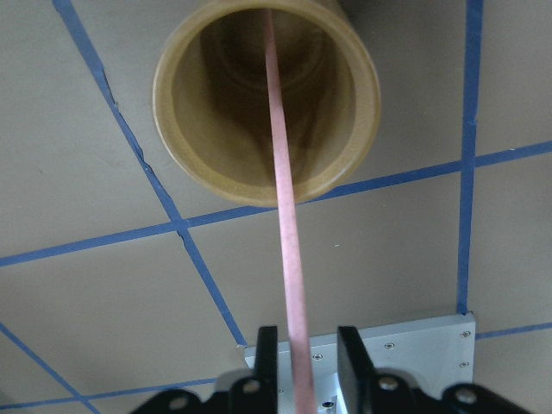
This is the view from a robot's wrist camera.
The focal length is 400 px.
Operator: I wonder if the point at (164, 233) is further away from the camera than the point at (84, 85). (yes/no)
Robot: yes
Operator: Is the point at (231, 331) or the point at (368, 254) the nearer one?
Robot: the point at (368, 254)
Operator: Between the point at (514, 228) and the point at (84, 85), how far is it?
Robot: 0.357 metres
